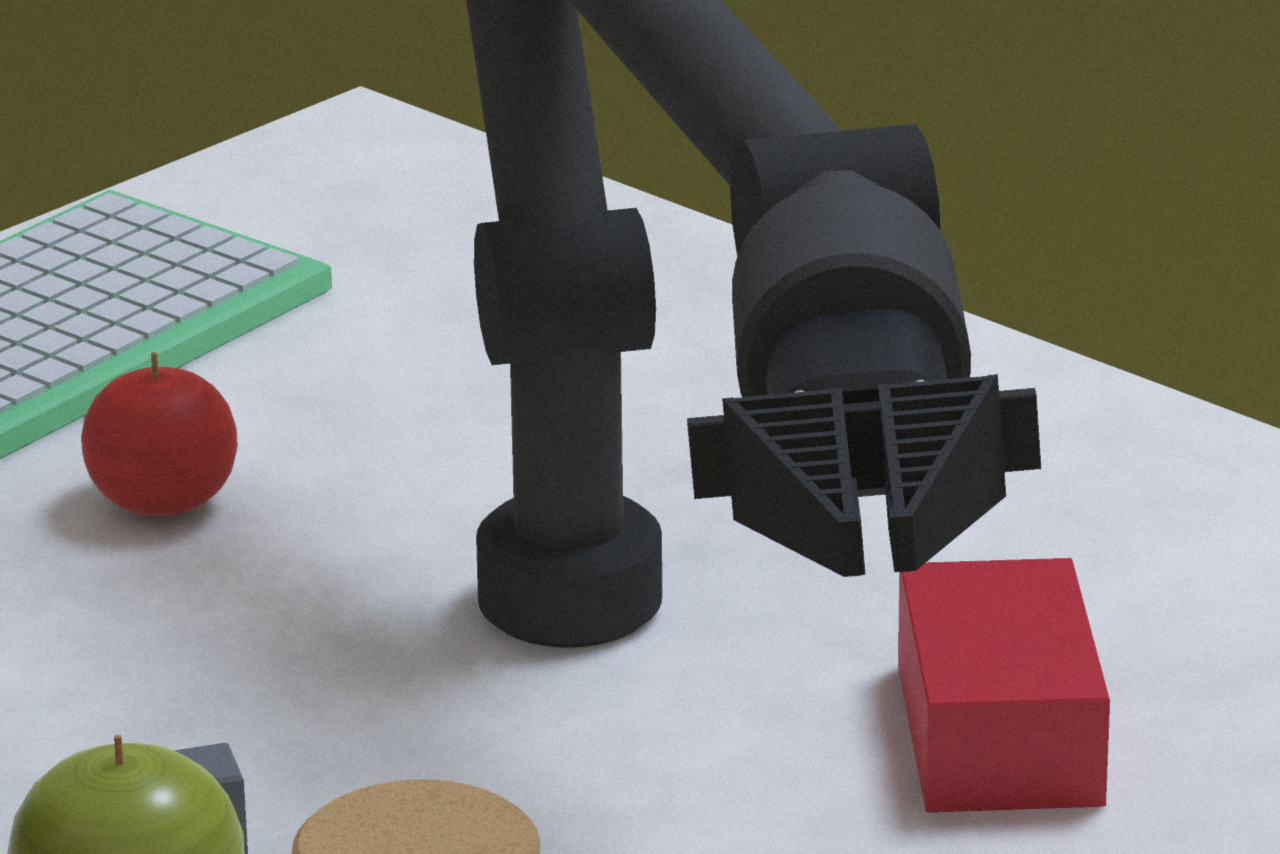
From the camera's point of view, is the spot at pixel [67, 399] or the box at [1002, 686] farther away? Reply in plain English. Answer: The spot at pixel [67, 399] is further.
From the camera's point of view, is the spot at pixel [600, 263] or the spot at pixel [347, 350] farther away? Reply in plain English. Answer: The spot at pixel [347, 350] is further.
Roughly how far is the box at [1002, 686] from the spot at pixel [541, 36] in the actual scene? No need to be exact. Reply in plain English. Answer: About 1 ft apart.
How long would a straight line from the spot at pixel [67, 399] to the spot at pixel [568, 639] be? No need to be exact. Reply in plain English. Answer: Roughly 1 ft in a straight line.
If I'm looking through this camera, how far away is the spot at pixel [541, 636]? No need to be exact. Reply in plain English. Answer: 6 ft from the camera.
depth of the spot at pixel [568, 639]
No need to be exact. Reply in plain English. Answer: It's about 6 ft away.
